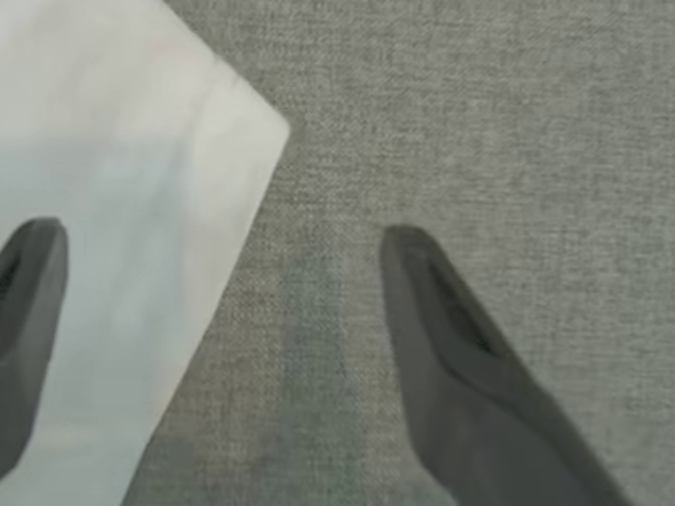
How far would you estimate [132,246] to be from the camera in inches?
5.39

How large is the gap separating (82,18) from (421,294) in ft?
0.252

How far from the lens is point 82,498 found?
0.456ft

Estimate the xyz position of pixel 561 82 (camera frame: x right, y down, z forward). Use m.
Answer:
(0.042, -0.033, 0.159)

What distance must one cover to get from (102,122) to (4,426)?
0.216 ft

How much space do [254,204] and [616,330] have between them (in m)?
0.075

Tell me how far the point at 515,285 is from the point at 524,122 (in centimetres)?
3.1

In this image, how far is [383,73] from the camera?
0.148 meters

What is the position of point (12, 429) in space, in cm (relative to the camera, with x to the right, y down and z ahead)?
(-3.6, 2.0, 8.4)

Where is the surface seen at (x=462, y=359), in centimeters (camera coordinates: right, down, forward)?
(1.3, 1.1, 8.9)

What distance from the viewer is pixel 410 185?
151 mm

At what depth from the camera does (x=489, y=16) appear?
15.4 centimetres

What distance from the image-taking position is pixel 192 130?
0.137 meters

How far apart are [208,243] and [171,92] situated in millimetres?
28

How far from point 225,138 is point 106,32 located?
0.028 m

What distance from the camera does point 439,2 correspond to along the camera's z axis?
151 millimetres

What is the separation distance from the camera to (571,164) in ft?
0.527

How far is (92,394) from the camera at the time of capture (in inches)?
5.41
